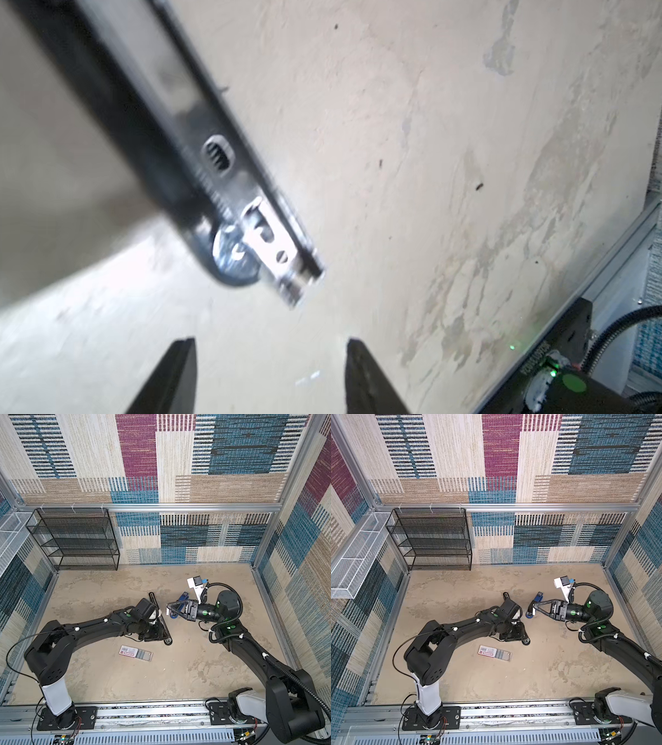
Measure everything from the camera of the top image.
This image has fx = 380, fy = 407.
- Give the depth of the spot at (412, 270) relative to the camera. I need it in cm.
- 22.5 cm
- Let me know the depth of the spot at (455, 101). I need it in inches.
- 8.1 in
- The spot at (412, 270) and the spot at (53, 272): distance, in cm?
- 17.5 cm
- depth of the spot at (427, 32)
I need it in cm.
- 17.6 cm
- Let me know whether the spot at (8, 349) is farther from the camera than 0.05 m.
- Yep
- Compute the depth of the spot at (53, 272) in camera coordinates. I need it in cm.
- 10.1 cm
